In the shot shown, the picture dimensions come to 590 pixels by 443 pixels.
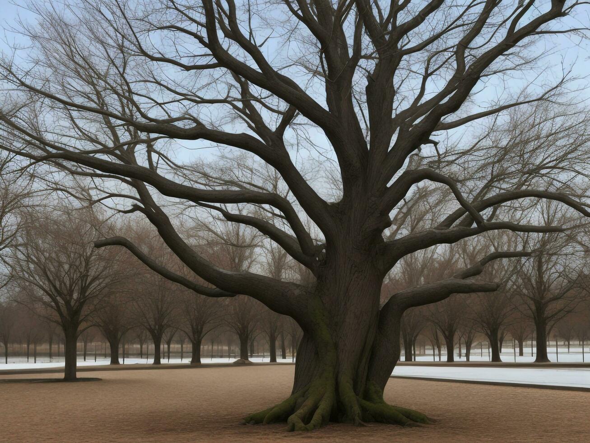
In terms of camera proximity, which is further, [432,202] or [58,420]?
[432,202]

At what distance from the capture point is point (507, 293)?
38688mm

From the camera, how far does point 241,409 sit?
40.5 feet

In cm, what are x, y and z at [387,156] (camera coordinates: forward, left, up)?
(1119, -186, 131)

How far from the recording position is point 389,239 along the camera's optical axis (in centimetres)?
1425

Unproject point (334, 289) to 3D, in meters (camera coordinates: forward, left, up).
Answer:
(10.59, -0.75, -1.28)

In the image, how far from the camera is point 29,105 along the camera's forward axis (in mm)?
11922

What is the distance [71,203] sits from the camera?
15.6 metres

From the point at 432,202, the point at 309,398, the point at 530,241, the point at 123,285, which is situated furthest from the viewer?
the point at 530,241

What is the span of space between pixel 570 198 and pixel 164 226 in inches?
310

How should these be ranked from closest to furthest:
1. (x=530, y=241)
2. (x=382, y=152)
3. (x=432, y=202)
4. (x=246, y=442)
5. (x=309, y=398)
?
(x=246, y=442) → (x=309, y=398) → (x=382, y=152) → (x=432, y=202) → (x=530, y=241)

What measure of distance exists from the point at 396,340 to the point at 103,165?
6414 mm

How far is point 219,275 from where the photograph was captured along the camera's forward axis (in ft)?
34.3

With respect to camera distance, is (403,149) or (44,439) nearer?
(44,439)

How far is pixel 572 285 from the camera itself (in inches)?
1199

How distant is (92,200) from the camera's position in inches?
460

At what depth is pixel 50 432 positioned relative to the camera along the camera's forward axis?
883cm

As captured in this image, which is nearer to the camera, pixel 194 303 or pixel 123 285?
pixel 123 285

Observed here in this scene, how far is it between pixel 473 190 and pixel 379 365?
4.56 metres

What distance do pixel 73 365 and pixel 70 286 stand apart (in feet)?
10.2

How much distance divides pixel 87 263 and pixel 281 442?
17.1 meters

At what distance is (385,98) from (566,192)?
14.7 ft

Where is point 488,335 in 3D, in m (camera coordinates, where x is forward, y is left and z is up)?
(41.38, -14.35, -8.42)
